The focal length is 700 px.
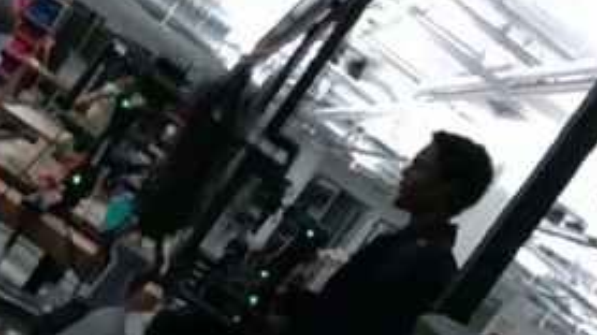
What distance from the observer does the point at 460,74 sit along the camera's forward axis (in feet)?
16.416

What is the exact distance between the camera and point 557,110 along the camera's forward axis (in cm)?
476.9

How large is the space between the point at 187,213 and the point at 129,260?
0.739ft

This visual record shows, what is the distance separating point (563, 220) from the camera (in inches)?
188.08

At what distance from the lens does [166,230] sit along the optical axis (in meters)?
0.822

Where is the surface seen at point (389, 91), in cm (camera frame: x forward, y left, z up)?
(509.4, -62.1, 52.7)

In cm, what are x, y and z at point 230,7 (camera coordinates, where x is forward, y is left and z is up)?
(520.9, 51.6, 116.7)

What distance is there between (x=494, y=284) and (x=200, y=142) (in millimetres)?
390

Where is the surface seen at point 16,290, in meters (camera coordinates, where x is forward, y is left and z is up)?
(2.848, 1.219, -0.529)

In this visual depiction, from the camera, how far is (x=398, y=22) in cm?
499.6

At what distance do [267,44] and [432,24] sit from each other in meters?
1.151

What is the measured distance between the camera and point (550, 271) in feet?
15.661

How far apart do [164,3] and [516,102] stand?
258.3 cm

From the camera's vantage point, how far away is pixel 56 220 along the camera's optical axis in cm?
187.3

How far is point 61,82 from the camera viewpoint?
16.296 feet

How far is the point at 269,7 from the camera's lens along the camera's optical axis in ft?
17.055
